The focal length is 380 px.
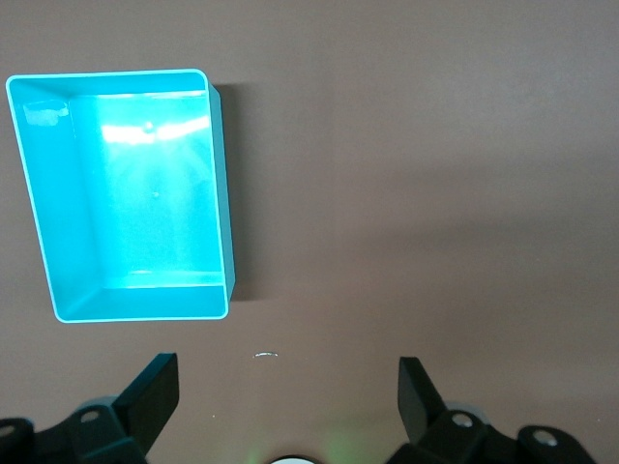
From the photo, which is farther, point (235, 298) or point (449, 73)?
point (235, 298)

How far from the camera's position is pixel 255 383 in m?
0.656

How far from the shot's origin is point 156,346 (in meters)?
0.637

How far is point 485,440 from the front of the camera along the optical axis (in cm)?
9.9

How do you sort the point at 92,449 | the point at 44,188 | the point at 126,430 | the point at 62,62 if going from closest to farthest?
1. the point at 92,449
2. the point at 126,430
3. the point at 44,188
4. the point at 62,62

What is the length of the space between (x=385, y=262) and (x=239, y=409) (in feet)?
1.219

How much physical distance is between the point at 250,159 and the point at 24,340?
1.637ft

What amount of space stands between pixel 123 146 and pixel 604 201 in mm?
746

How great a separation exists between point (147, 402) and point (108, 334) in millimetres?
595

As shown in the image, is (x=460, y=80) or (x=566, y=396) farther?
(x=566, y=396)

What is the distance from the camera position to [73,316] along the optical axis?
525 mm

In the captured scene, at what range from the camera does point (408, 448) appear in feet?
0.287

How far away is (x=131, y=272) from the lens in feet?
1.983

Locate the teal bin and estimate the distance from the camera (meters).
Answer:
(221, 193), 0.519 meters

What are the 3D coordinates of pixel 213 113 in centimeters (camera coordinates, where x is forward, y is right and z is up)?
(47.9, -12.7, 15.7)

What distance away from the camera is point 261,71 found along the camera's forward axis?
533 millimetres

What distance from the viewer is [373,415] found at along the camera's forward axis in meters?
0.675

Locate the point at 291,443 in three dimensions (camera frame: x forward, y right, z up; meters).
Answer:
(0.688, -0.039, -0.383)
